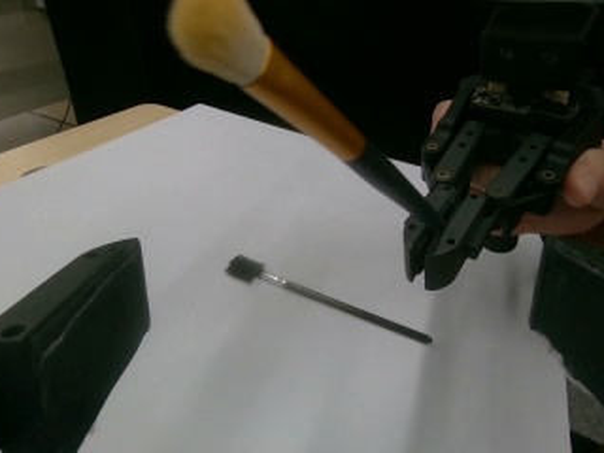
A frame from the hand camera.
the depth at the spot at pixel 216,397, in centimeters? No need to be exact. 24 centimeters or so.
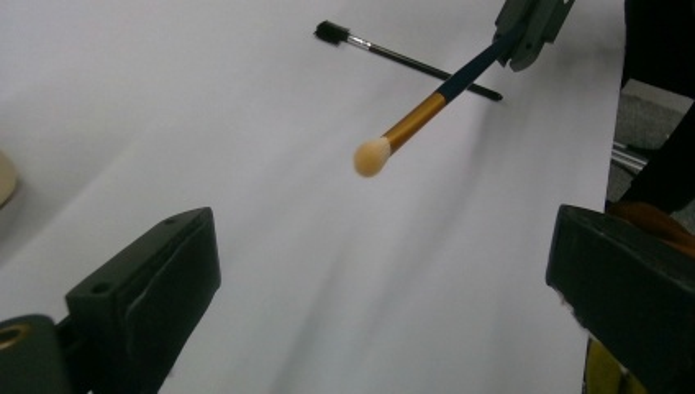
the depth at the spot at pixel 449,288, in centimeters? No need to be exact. 20 centimeters or so.
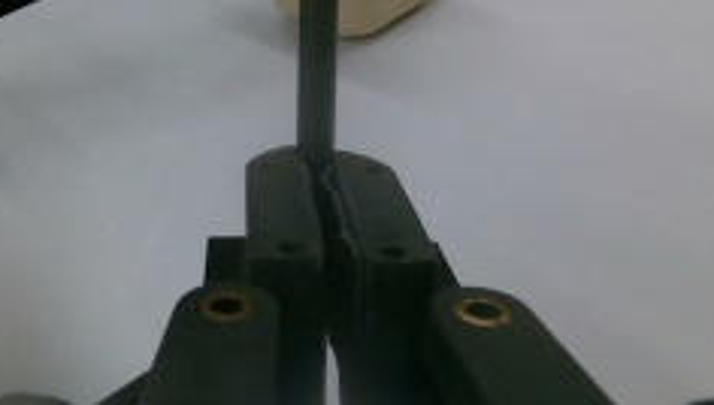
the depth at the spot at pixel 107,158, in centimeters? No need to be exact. 33 centimeters or so.
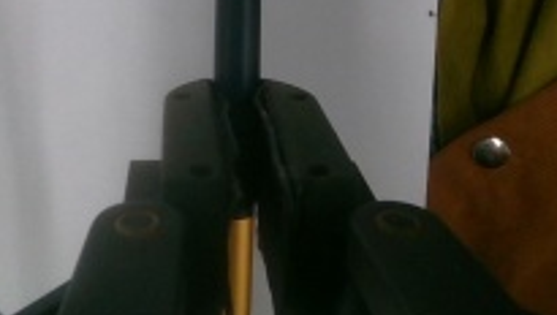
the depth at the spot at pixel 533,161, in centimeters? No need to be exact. 27 centimeters or so.
